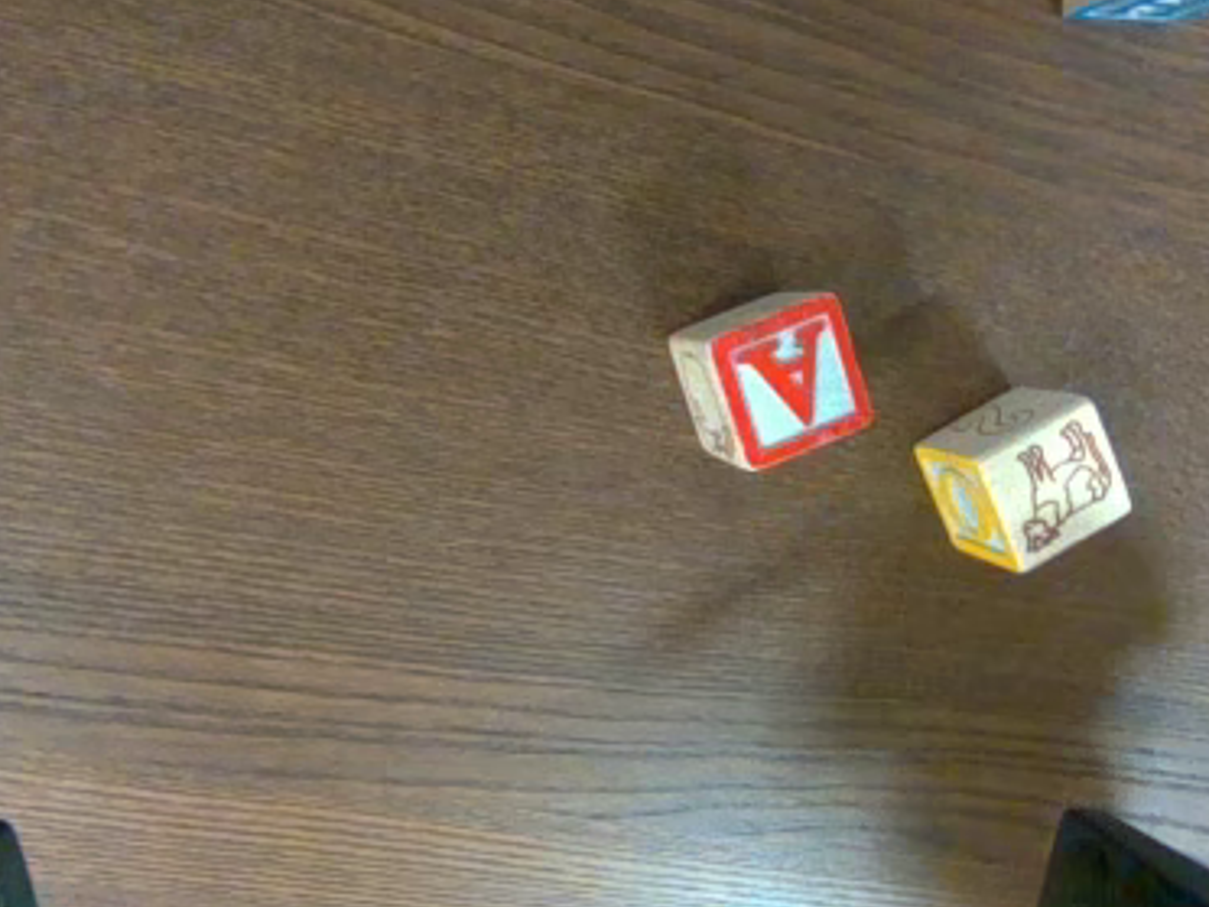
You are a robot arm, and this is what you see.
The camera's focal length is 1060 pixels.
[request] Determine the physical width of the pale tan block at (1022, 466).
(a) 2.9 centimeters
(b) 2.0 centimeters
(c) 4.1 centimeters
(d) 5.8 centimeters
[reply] c
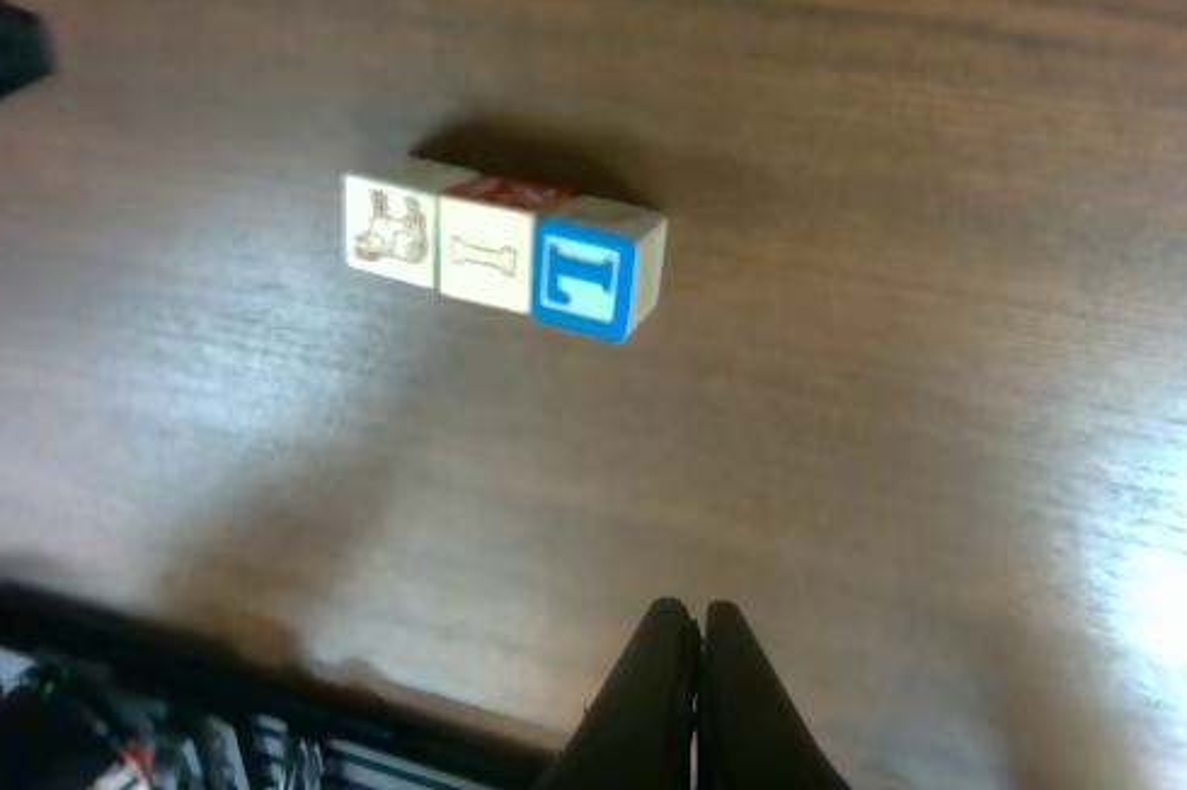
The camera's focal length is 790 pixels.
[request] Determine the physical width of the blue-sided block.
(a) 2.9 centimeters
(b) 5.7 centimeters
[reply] a
